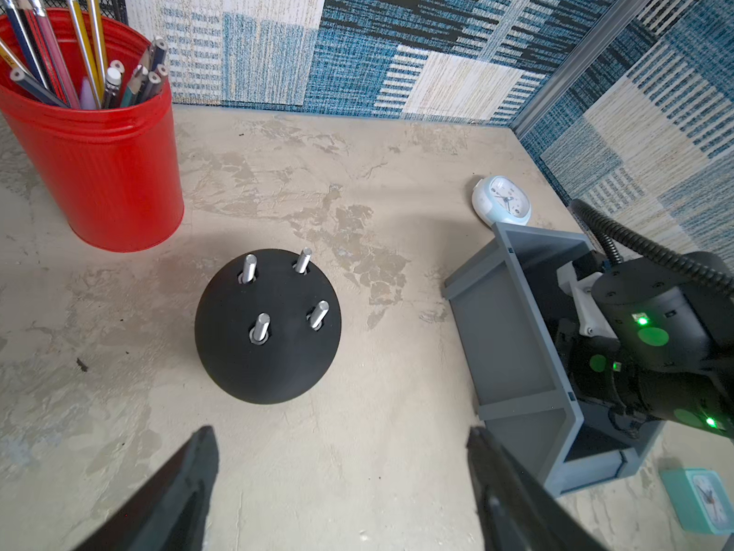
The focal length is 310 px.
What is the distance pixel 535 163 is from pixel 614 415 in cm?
64.0

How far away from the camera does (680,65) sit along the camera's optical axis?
0.554 metres

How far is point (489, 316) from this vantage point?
368 millimetres

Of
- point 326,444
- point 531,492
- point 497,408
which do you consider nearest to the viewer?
point 531,492

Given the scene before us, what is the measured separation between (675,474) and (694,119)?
517mm

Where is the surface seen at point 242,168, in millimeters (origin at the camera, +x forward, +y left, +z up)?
(395, 165, 132)

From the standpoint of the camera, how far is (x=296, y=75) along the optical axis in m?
0.470

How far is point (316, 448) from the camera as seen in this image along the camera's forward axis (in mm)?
284

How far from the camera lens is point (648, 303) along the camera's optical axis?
0.742 feet

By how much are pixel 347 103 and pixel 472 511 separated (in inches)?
22.51

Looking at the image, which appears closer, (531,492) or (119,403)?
(531,492)

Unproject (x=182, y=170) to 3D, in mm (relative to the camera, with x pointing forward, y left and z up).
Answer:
(356, 223, 118)

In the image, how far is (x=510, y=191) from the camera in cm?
56.1

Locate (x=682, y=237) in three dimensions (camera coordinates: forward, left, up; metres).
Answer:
(0.585, -0.552, 0.063)

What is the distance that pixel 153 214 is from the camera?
27.5 centimetres

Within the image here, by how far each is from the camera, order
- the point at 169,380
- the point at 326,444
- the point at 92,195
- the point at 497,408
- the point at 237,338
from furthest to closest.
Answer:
the point at 497,408 > the point at 326,444 > the point at 169,380 > the point at 92,195 > the point at 237,338

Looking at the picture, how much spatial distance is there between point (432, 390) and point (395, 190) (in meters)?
0.282

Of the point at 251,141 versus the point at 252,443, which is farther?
the point at 251,141

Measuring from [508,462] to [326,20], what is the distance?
52.0cm

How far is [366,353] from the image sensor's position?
0.346 metres

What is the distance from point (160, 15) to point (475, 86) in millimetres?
554

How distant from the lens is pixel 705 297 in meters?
0.215

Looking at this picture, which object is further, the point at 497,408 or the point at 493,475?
the point at 497,408
